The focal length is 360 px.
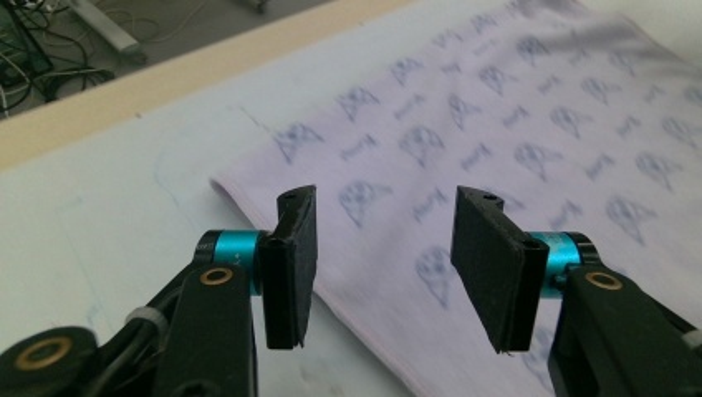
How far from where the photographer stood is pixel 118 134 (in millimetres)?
228

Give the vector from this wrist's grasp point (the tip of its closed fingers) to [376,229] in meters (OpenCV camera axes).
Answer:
(0.004, 0.009, 0.084)

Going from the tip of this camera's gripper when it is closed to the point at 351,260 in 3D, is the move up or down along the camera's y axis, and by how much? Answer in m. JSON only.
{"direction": "down", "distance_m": 0.025}

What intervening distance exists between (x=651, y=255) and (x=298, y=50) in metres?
0.277

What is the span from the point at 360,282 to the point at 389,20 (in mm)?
258

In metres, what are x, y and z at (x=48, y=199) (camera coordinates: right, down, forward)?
(-0.168, 0.000, 0.198)

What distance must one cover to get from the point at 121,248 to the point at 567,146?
0.914 feet

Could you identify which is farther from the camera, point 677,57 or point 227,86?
point 677,57

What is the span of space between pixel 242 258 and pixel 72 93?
4.677 ft

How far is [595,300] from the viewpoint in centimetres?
6.4

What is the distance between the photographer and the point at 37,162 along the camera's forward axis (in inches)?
8.34

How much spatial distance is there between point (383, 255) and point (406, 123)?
0.103 metres

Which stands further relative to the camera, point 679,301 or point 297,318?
point 679,301

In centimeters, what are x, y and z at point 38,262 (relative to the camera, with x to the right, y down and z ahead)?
(-15.5, 3.2, 17.7)

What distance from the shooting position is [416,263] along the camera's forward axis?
0.187m

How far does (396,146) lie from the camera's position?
23.4cm

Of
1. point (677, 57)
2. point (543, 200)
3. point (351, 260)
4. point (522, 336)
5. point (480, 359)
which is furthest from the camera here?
point (677, 57)

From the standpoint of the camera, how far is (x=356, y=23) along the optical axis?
327 mm

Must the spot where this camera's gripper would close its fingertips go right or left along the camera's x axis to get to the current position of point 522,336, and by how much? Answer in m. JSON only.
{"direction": "right", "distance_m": 0.027}

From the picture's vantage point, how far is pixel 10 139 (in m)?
0.234

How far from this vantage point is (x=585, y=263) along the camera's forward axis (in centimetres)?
7.8

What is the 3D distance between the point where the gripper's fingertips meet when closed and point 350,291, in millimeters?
74

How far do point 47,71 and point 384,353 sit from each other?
1.534m

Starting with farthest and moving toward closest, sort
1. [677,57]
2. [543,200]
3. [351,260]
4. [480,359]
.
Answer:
[677,57] → [543,200] → [351,260] → [480,359]

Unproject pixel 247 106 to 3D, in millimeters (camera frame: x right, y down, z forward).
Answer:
(-72, -64, 249)

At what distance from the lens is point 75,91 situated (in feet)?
3.778

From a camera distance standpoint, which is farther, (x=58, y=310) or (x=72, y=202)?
(x=72, y=202)
